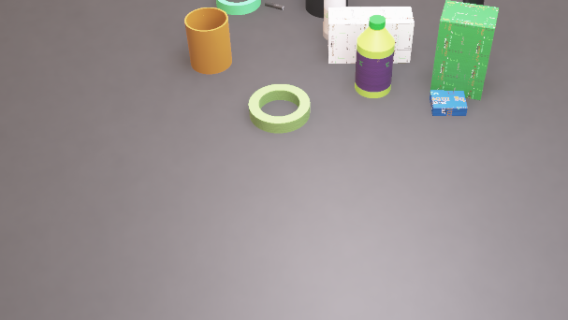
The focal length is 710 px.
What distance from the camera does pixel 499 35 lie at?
146.9 centimetres

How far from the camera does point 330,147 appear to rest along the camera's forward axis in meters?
1.240

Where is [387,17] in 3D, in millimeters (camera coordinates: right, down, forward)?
(202, -277, 1357)

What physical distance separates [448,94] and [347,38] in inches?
8.91

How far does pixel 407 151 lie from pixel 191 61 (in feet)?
1.560

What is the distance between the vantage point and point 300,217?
1127mm

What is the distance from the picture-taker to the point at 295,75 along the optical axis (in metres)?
1.391

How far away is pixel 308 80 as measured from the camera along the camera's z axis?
137.7cm

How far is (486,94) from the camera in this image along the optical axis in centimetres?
133.0

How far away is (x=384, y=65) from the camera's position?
1.283 m

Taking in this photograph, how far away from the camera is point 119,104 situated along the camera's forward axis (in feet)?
4.406

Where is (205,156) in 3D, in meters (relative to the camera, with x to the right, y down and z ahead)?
(-0.137, -0.006, 1.233)

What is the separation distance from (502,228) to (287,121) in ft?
1.345

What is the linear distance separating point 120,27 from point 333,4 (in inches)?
18.62

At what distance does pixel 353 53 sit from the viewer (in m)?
1.396

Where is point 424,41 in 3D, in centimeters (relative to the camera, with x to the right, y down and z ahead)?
(29.3, -24.7, 146.0)
